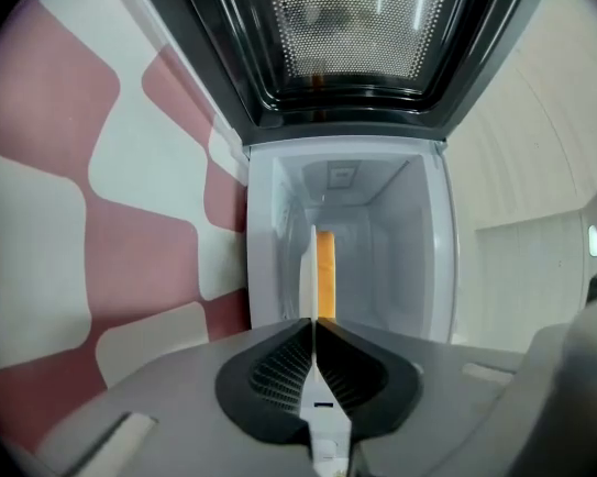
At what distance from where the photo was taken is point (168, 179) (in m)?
0.103

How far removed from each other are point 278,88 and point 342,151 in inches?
3.65

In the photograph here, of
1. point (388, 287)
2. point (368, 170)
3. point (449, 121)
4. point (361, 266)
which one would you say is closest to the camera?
point (449, 121)

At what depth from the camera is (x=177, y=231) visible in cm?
11.3

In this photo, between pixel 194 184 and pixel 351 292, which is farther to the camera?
pixel 351 292

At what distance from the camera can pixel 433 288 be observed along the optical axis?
0.468ft

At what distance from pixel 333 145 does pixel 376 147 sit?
0.049 meters

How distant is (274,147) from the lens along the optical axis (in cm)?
18.4

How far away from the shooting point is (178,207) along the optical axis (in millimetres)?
114

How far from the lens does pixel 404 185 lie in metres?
0.202

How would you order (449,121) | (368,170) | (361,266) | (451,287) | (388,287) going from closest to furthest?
(449,121), (451,287), (368,170), (388,287), (361,266)

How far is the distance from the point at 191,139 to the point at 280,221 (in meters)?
0.131

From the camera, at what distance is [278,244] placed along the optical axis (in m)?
0.199

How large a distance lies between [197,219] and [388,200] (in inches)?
11.30

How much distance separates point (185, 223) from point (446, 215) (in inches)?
10.11

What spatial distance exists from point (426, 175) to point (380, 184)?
0.119 m

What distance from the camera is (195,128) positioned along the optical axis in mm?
121

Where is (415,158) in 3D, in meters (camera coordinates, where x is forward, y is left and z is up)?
(0.161, -0.139, 0.098)

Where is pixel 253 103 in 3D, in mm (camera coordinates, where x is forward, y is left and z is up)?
(125, 43, 121)

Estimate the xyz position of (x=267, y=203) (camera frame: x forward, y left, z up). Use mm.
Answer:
(188, 35, 39)

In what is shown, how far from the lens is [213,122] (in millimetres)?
145

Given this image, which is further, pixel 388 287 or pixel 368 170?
pixel 388 287
